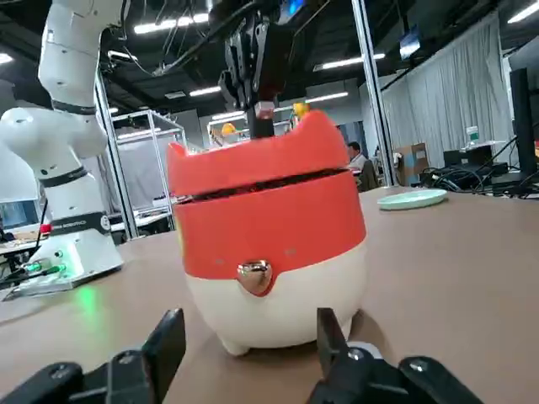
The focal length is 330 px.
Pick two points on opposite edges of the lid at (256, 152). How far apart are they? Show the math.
True span: about 14.8 cm
Edge pixels: (168, 169), (341, 136)
Span in the image = sqrt((341 - 168)^2 + (169 - 136)^2) = 176 px
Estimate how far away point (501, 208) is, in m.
0.654
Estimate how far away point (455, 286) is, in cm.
34.9
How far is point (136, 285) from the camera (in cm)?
61.1
